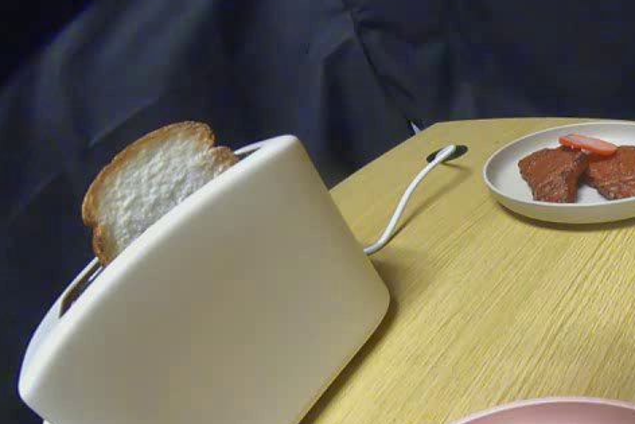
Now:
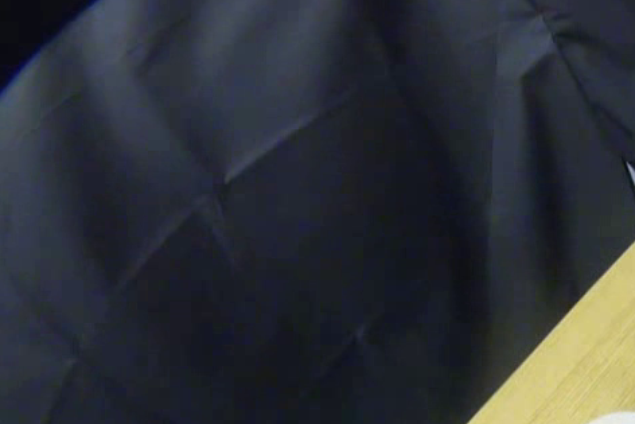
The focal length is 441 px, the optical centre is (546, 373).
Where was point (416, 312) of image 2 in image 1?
hidden
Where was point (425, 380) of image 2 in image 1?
hidden
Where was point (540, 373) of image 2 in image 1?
hidden
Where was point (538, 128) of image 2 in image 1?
[333, 97]
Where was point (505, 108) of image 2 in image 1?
[307, 83]
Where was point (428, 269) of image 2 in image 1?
hidden
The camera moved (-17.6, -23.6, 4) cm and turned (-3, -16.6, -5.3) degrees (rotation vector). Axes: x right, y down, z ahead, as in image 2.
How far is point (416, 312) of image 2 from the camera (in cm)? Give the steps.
Match in image 1: hidden, so can't triangulate
Depth by eye ≈ 85.6 cm
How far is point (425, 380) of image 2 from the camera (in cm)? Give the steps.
Match in image 1: hidden, so can't triangulate
Depth by eye ≈ 93.6 cm
